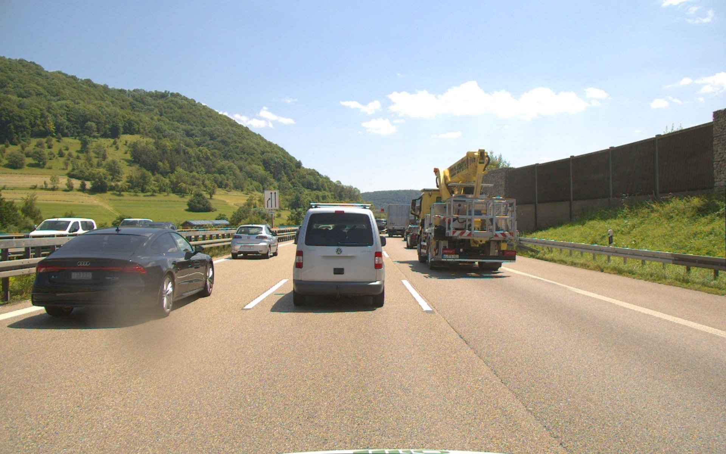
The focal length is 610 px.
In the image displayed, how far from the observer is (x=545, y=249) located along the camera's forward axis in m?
29.1

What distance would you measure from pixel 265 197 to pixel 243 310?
42702 mm

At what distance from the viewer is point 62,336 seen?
8264mm

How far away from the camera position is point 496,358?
23.3 ft

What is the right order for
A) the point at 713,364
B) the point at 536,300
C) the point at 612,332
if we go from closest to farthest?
1. the point at 713,364
2. the point at 612,332
3. the point at 536,300

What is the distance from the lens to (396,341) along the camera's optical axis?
319 inches

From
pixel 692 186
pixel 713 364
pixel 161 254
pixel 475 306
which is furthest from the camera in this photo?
pixel 692 186

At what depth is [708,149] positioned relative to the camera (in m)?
26.9

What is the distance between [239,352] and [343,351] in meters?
1.25

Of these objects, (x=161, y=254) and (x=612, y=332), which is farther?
(x=161, y=254)

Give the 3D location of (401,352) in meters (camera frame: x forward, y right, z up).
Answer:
(7.40, 0.39, -1.49)

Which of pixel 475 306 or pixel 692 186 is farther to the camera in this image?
pixel 692 186

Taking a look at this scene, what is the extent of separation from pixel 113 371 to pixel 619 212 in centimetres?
3062

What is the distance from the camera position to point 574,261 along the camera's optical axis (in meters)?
24.2

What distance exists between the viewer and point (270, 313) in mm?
10465

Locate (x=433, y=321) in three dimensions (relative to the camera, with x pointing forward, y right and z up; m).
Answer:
(9.83, 1.04, -1.50)

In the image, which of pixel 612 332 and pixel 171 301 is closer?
pixel 612 332

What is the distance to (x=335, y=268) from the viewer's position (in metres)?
10.8

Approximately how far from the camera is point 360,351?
292 inches

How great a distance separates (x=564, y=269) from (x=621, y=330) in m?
12.7

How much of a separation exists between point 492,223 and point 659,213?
12737mm

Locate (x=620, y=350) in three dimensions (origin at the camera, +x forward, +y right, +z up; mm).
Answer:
(7539, 3103, -1497)

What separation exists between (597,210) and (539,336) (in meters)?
29.4
